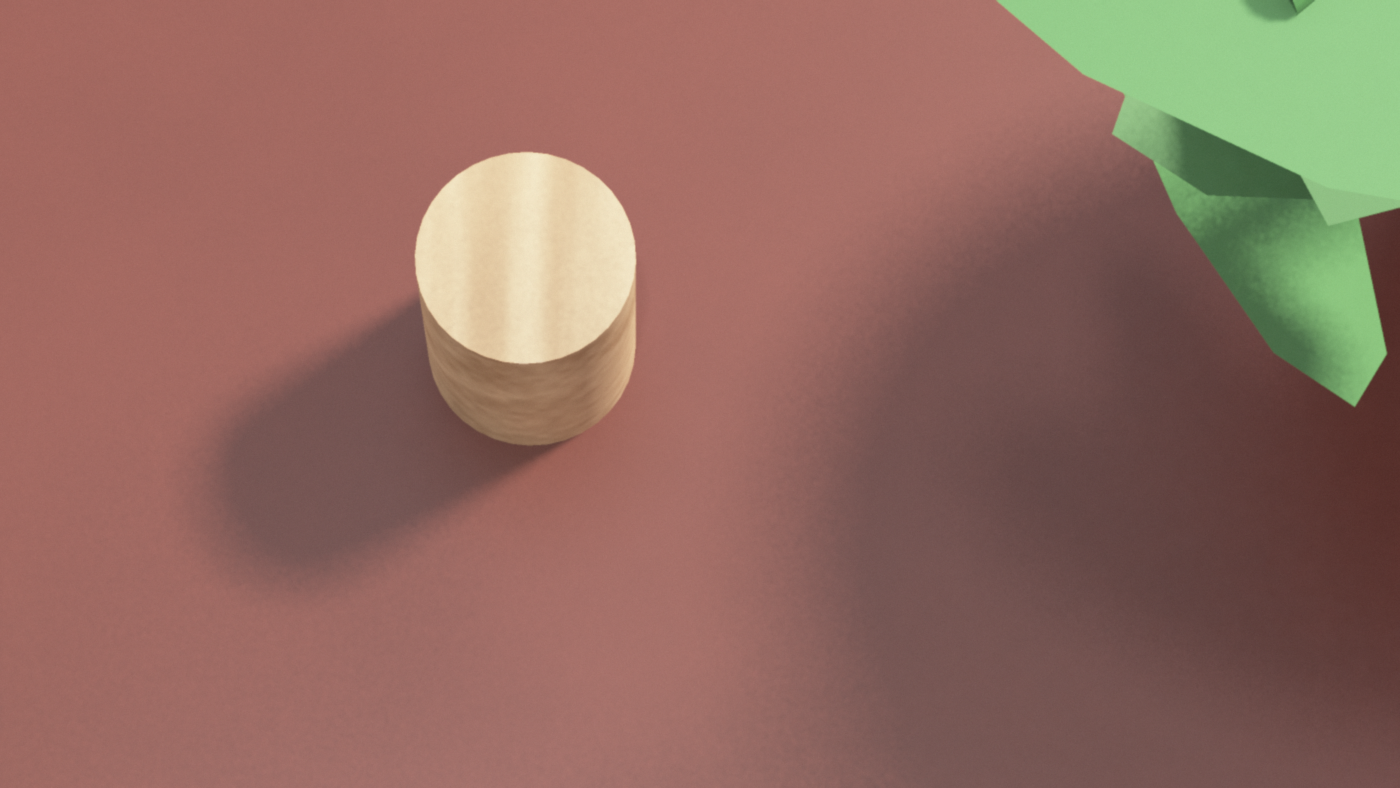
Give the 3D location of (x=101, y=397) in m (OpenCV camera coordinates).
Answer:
(-0.077, 0.000, 0.619)

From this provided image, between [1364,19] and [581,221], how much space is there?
0.991 ft

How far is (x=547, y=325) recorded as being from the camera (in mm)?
581

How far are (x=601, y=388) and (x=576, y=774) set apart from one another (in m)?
0.05

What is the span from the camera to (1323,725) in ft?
2.00

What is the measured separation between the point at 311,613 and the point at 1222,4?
0.34 meters

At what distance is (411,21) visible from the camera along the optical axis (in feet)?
2.08

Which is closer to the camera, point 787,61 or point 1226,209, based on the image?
point 1226,209

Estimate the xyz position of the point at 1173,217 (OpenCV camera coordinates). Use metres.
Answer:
(0.062, -0.023, 0.627)

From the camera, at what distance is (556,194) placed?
0.59 meters

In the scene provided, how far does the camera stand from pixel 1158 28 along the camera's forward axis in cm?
28.7

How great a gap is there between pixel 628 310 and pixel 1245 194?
0.26 m

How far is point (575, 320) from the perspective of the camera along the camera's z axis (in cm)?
58.1

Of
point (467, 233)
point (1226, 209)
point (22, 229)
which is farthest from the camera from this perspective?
point (22, 229)

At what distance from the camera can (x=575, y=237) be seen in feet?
1.92

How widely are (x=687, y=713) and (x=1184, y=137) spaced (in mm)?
283

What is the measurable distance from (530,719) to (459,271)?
0.204 feet

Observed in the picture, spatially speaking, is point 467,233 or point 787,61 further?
point 787,61

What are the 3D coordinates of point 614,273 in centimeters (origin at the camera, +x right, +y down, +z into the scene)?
(-1.0, -1.5, 58.3)

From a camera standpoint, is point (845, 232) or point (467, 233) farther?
point (845, 232)

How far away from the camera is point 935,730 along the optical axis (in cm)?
60.9

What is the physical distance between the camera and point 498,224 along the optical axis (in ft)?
1.92

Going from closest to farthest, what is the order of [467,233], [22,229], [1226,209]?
[1226,209]
[467,233]
[22,229]
